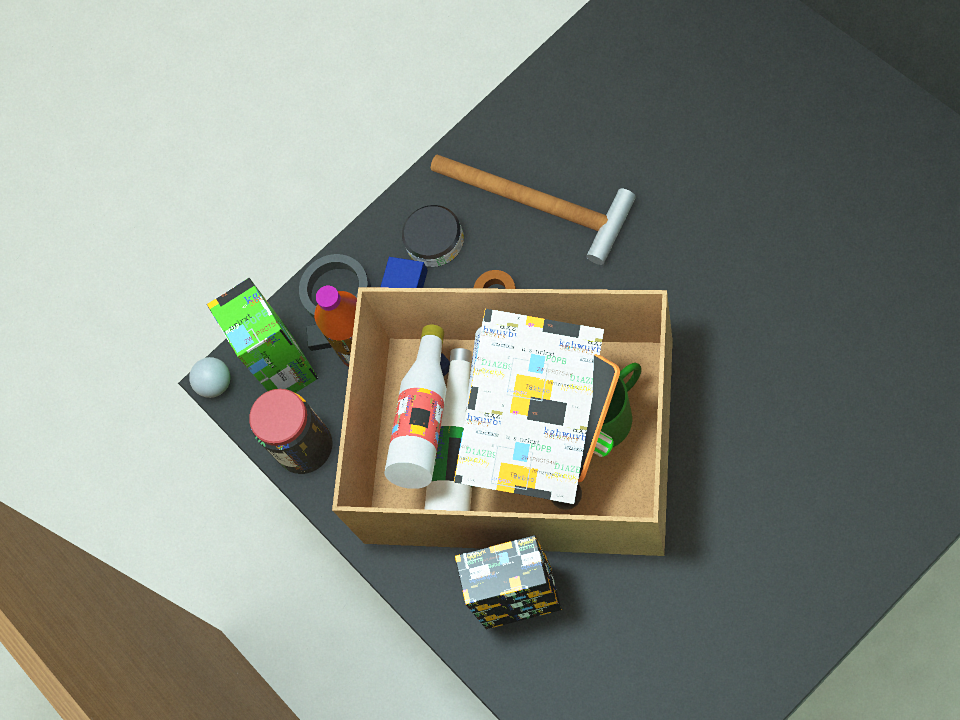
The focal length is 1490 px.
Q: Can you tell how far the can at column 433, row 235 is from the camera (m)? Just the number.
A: 2.10
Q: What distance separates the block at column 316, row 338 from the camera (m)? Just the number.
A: 2.09
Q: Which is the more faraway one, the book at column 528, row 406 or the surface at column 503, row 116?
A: surface at column 503, row 116
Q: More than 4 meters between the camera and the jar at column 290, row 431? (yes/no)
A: no
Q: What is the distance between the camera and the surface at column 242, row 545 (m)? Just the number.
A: 2.93
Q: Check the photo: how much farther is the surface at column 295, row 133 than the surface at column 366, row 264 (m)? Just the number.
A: 1.11
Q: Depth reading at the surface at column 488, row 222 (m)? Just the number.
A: 2.13
